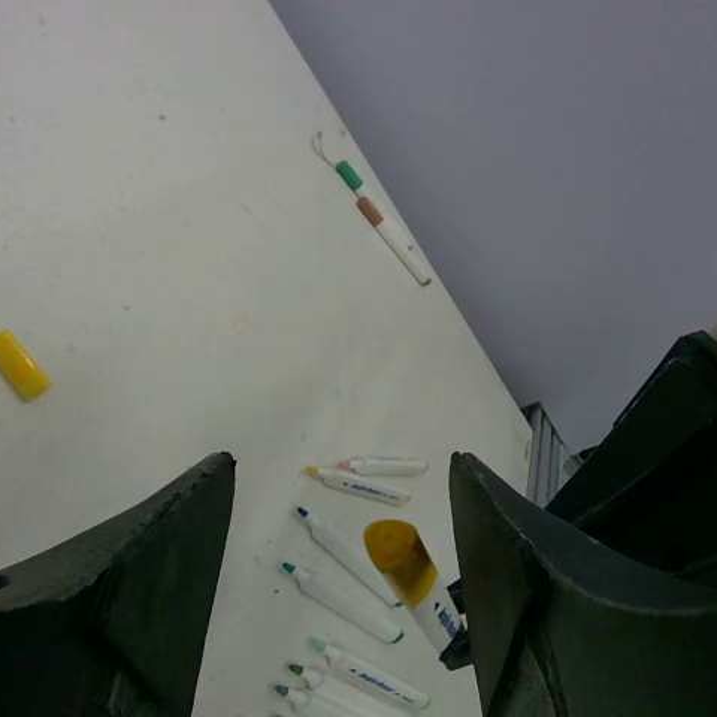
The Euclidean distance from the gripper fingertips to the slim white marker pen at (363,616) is 0.266 meters.
